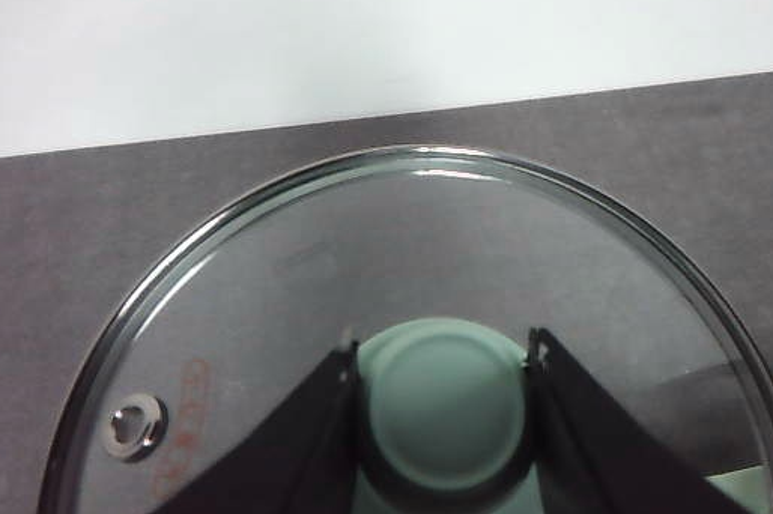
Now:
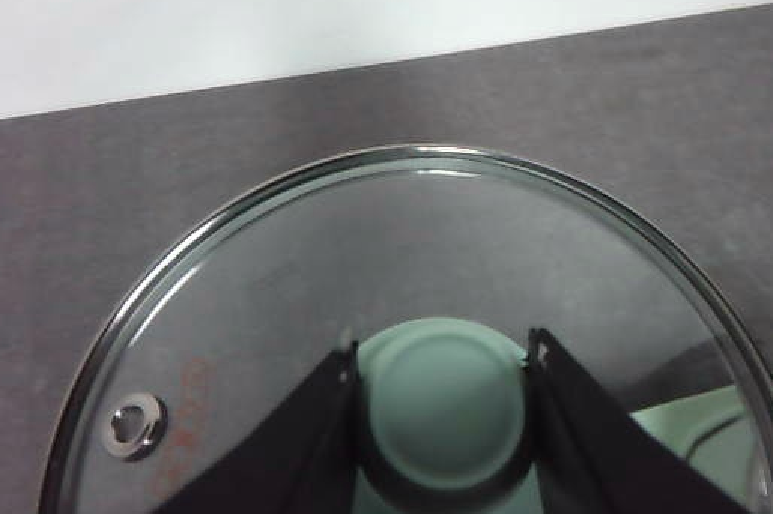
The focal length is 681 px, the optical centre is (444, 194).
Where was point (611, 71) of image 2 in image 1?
[673, 126]
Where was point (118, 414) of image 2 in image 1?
moved
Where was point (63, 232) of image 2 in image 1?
[135, 262]
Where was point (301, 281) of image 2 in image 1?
moved
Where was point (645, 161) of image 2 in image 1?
[709, 218]
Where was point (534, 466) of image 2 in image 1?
on the gripper
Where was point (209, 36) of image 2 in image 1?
[286, 77]
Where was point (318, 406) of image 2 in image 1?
on the gripper
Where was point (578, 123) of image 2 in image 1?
[641, 177]
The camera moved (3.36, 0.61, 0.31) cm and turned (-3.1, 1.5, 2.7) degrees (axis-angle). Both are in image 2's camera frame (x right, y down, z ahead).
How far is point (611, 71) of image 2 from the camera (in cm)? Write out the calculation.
In image 1: (673, 126)
Lens distortion: small
Corrected for the turn = (673, 126) rotated by (3.1, -1.5, -2.7) degrees = (651, 79)
Parallax in x = 651 - 611 = 40 px
Pixels from centre = 651 - 444 = 207 px
Depth = (focal length * move right - pixels from centre * move ahead) / parallax = (681 * 3.36 - 207 * 0.31) / 40 = (2288.16 - 64.17) / 40 = 2223.99 / 40 = 55.6 cm
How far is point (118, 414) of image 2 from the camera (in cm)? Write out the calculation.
In image 1: it moved, so can't triangulate
Depth: about 15.1 cm
